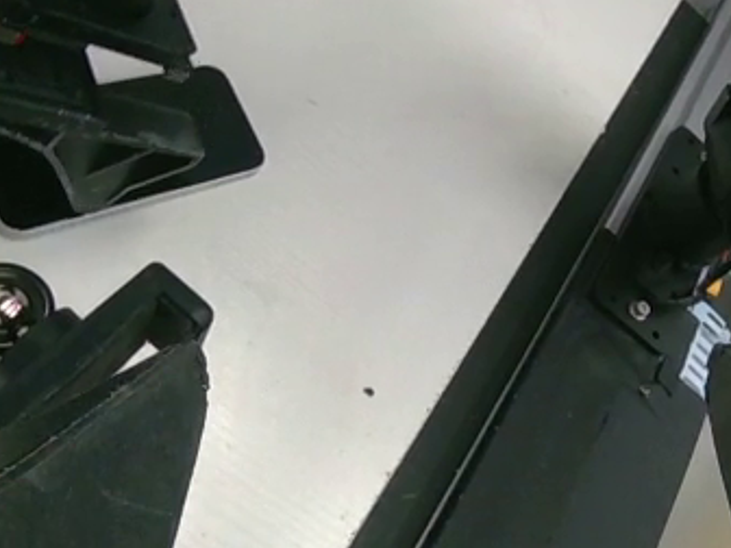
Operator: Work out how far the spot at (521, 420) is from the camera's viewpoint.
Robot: 50.3 cm
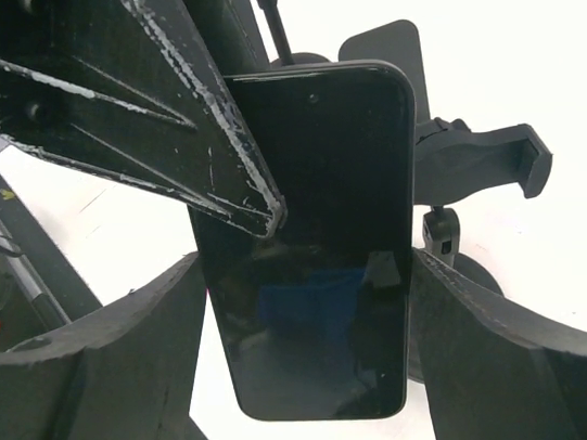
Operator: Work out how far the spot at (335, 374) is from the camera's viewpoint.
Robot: 16.4 cm
